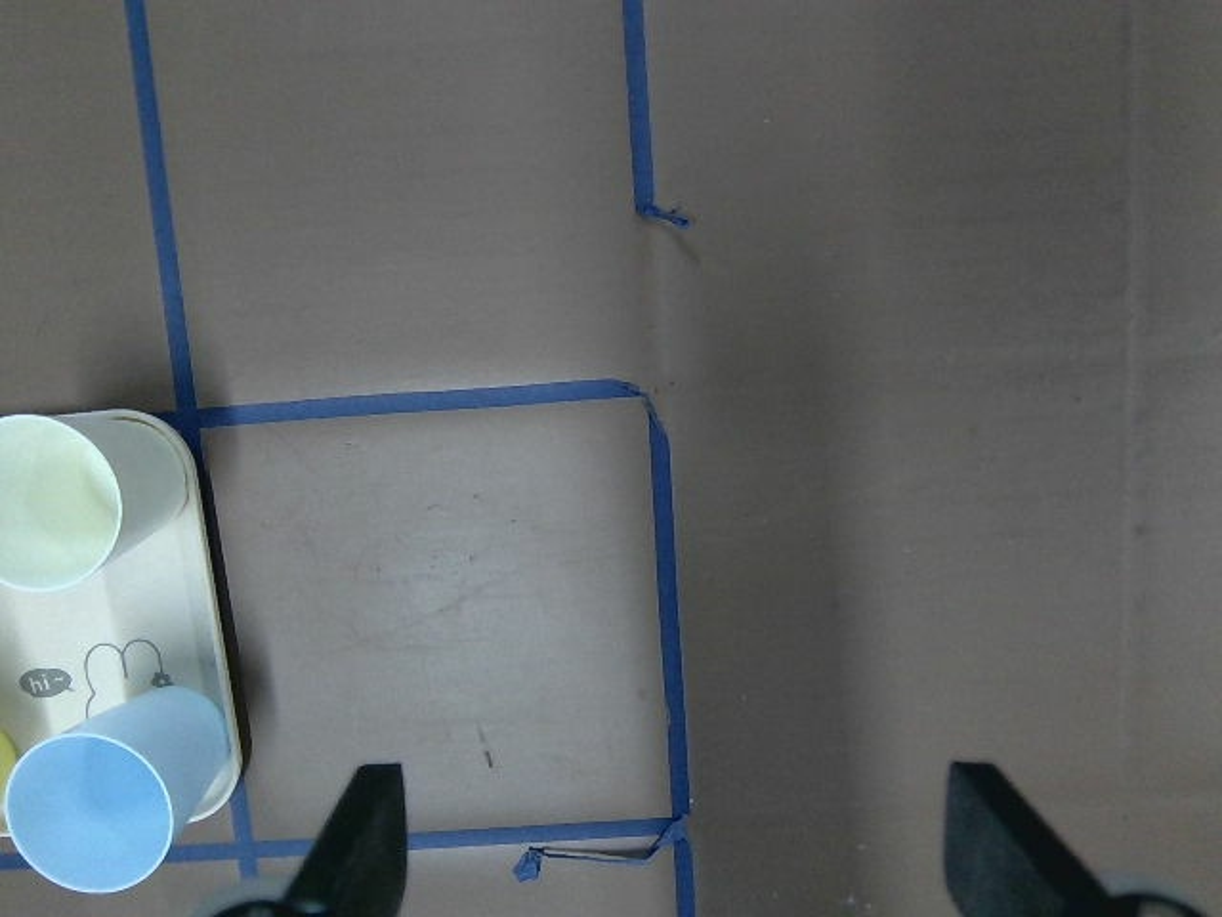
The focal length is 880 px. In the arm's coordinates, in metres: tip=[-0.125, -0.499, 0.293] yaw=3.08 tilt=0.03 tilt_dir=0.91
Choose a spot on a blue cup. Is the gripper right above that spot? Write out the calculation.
Blue cup: pixel (98, 810)
Where the gripper would land: (649, 498)
Error right in the picture ≈ -0.276 m
Error up in the picture ≈ -0.147 m
Picture right, in the arm's axes = (cos(yaw), sin(yaw)) = (cos(3.08), sin(3.08)) = (-0.998, 0.062)
Picture up, in the arm's axes = (-sin(yaw), cos(yaw)) = (-0.062, -0.998)
Move = error right * picture right + error up * picture up = -0.276 * (-0.998, 0.062) + (-0.147) * (-0.062, -0.998) = (0.285, 0.130) m
Target = tip + move = (-0.125, -0.499) + (0.285, 0.130) = (0.160, -0.369) m
Length of the move = sqrt(0.285^2 + 0.130^2) = 0.313 m
Lined up (within 0.02 m)? 0.313 >= 0.02, so no
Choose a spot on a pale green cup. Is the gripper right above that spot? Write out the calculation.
Pale green cup: pixel (54, 503)
Where the gripper would land: (649, 498)
Error right in the picture ≈ -0.308 m
Error up in the picture ≈ 0.001 m
Picture right, in the arm's axes = (cos(yaw), sin(yaw)) = (cos(3.08), sin(3.08)) = (-0.998, 0.062)
Picture up, in the arm's axes = (-sin(yaw), cos(yaw)) = (-0.062, -0.998)
Move = error right * picture right + error up * picture up = -0.308 * (-0.998, 0.062) + 0.001 * (-0.062, -0.998) = (0.307, -0.020) m
Target = tip + move = (-0.125, -0.499) + (0.307, -0.020) = (0.182, -0.519) m
Length of the move = sqrt(0.307^2 + (-0.020)^2) = 0.308 m
Lined up (within 0.02 m)? 0.308 >= 0.02, so no
